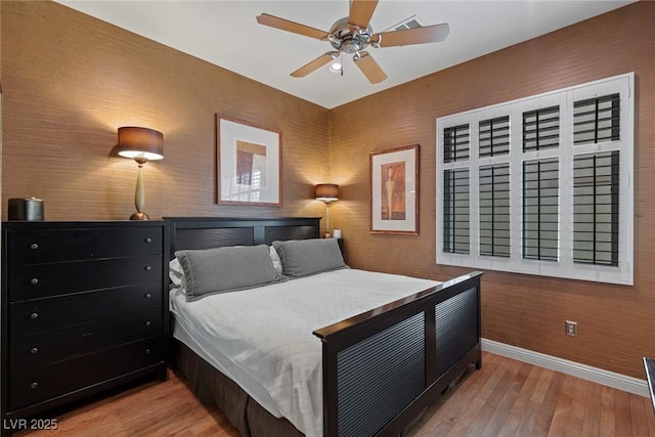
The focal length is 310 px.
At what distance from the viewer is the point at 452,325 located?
2.30m

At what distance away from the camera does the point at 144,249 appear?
235cm

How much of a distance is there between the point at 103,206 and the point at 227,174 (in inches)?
45.8

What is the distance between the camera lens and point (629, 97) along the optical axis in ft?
7.66

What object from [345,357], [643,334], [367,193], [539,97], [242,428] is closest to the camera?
[345,357]

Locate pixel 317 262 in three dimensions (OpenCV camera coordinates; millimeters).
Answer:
(-103, 468, 3291)

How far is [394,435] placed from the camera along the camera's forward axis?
1.68 m

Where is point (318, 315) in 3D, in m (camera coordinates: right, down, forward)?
(-0.05, 0.60, 1.92)

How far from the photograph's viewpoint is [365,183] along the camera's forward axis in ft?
13.5

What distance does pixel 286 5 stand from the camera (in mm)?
2361

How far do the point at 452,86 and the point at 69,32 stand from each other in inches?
137

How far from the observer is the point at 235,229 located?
10.9ft

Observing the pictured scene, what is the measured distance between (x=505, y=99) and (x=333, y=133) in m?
2.24

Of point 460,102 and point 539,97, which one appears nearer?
point 539,97

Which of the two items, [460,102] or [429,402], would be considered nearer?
[429,402]

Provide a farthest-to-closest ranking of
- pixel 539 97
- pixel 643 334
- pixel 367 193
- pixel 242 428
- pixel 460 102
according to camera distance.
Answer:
pixel 367 193, pixel 460 102, pixel 539 97, pixel 643 334, pixel 242 428

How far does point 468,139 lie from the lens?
10.5 feet

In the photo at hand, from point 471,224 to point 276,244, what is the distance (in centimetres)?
201

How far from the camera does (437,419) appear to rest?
201 cm

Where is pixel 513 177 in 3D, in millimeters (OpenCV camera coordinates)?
(1732, -382, 2887)

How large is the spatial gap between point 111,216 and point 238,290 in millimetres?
1257

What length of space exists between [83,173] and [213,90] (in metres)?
1.47
